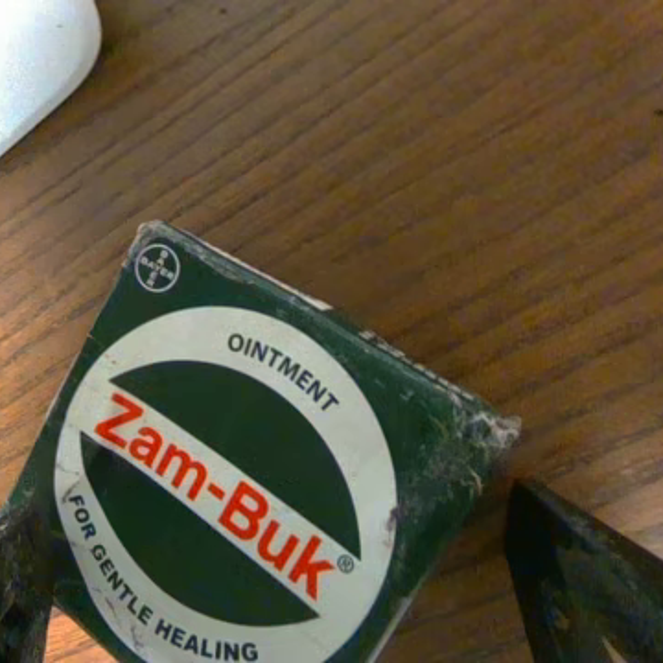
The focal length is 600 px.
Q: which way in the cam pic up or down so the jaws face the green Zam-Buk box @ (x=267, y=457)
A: Up
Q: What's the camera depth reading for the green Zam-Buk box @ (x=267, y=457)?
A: 8.7 cm
